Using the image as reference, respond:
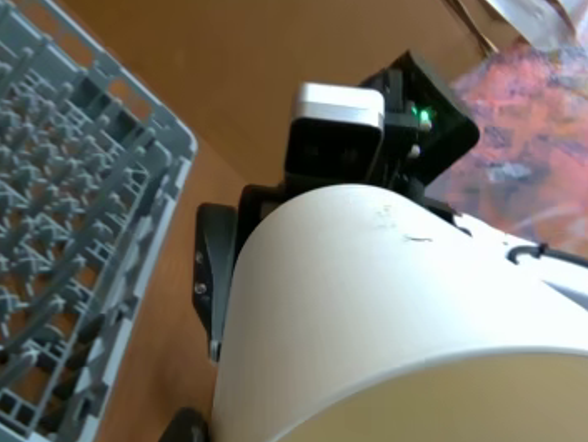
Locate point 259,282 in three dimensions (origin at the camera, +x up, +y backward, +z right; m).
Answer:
(-0.013, -0.114, -0.008)

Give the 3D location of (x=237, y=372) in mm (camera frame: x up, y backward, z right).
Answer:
(-25, -89, -10)

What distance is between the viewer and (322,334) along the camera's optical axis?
7.9 centimetres

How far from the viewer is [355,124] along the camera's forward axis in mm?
246

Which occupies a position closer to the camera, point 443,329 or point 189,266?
point 443,329

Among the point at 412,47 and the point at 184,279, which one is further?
the point at 412,47

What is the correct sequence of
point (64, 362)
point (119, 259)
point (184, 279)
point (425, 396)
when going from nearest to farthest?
point (425, 396), point (64, 362), point (119, 259), point (184, 279)

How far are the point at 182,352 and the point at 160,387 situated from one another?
0.211ft

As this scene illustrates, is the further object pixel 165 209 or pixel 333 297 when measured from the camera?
pixel 165 209

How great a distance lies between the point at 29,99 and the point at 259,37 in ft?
1.32

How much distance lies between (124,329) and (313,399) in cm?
38.1

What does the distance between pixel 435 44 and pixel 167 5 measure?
42.7 centimetres

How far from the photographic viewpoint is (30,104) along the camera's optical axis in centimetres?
59.9

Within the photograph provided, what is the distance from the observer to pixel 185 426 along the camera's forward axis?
81 mm

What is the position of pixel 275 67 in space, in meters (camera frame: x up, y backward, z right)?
(0.250, -0.900, -0.033)

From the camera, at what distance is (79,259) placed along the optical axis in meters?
0.43

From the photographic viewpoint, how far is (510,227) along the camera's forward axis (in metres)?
1.11

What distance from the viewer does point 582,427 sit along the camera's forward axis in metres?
0.10

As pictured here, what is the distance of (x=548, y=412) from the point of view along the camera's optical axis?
0.356ft

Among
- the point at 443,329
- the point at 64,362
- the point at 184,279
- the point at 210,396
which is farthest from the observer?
the point at 184,279

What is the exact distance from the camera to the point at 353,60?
90.0cm

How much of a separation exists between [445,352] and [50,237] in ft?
1.68

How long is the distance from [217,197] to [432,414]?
2.572 feet
